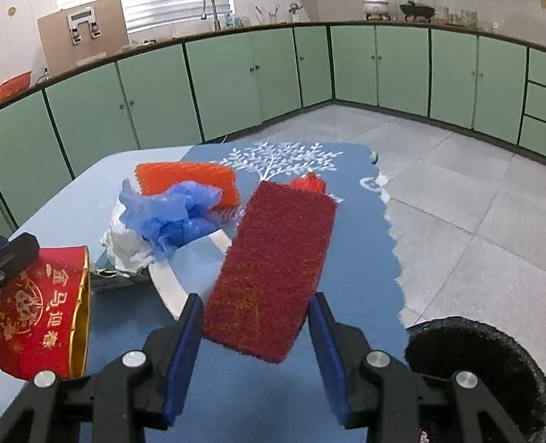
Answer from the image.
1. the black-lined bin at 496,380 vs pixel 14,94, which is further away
pixel 14,94
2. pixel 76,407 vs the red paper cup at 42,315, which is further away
red paper cup at 42,315
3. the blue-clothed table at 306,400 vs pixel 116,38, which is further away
pixel 116,38
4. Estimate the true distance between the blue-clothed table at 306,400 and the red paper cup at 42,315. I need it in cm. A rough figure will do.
17
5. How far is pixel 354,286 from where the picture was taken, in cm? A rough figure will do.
26
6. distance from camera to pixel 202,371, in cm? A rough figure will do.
20
